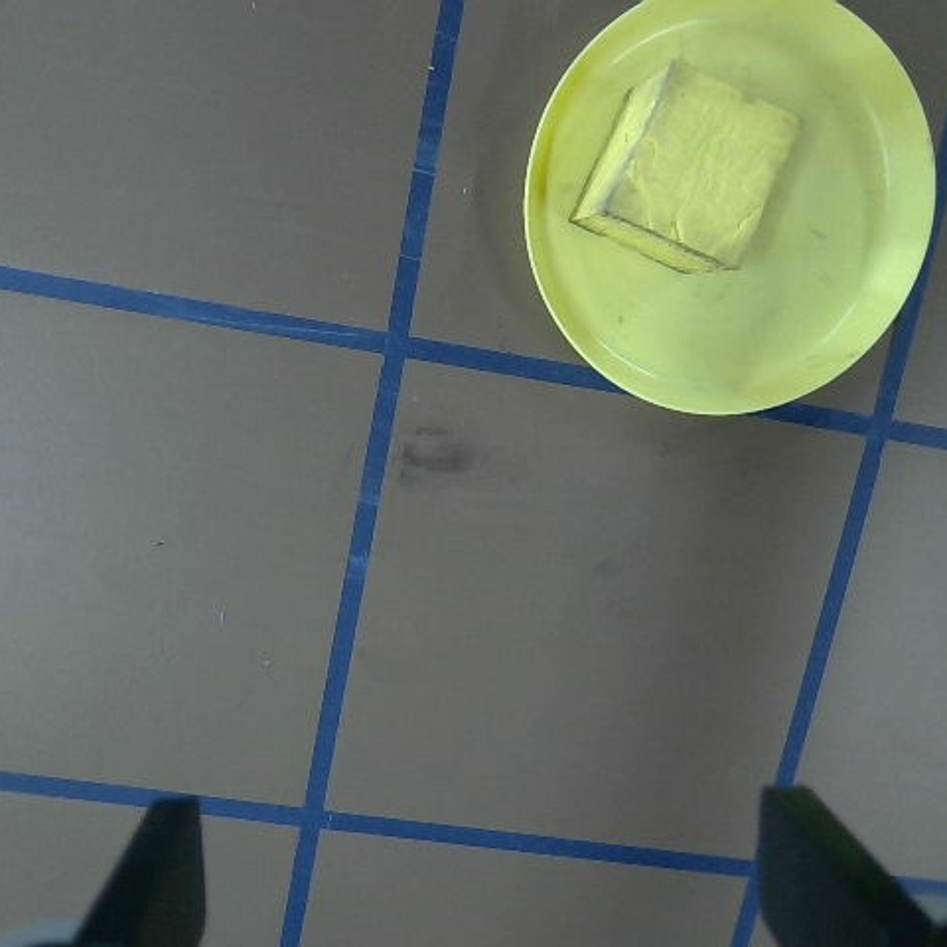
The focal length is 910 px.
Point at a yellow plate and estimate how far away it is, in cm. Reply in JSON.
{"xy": [845, 296], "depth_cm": 42.3}
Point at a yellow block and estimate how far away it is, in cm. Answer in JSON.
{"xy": [689, 162], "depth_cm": 34.9}
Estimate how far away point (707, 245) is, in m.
0.356
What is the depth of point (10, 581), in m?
0.423
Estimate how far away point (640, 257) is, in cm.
41.4
